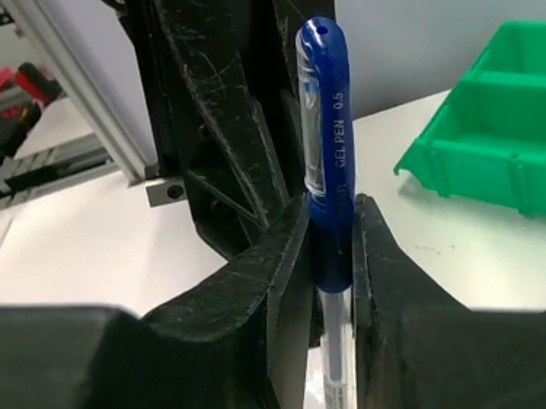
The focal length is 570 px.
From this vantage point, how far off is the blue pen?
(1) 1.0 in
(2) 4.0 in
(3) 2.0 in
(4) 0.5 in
2
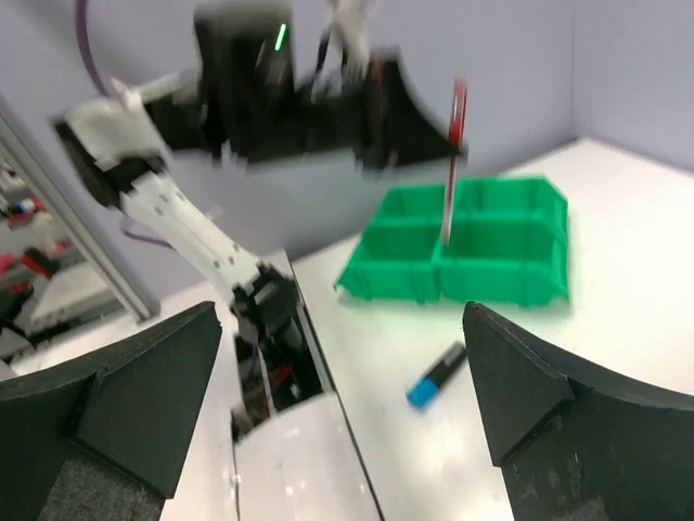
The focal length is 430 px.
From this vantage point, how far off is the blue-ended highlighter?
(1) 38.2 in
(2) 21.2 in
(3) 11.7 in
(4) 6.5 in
2
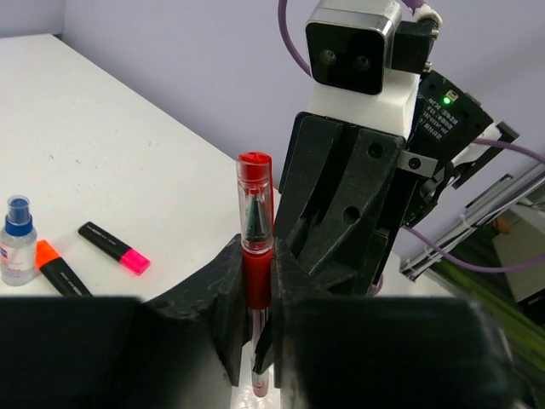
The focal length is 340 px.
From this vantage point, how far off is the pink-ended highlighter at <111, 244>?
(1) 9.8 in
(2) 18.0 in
2
